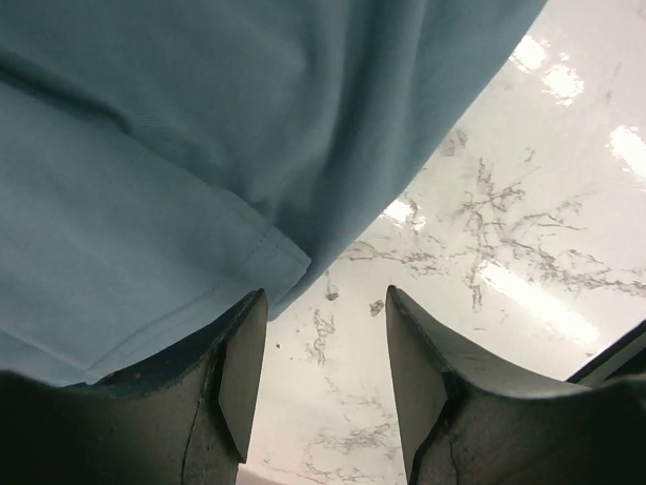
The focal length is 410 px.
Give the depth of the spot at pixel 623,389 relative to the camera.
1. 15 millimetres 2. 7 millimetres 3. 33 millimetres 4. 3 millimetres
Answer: 3.
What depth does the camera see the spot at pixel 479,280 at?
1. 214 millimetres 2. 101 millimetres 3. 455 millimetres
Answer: 1.
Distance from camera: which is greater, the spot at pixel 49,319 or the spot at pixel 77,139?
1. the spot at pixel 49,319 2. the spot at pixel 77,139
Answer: 1.
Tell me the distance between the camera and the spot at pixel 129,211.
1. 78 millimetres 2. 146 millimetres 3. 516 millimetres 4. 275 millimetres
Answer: 2.
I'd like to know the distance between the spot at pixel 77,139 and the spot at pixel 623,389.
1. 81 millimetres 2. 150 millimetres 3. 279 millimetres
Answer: 2.
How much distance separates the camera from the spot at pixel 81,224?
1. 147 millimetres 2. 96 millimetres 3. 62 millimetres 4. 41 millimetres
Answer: 1.
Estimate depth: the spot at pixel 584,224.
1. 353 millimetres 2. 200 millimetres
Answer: 2.
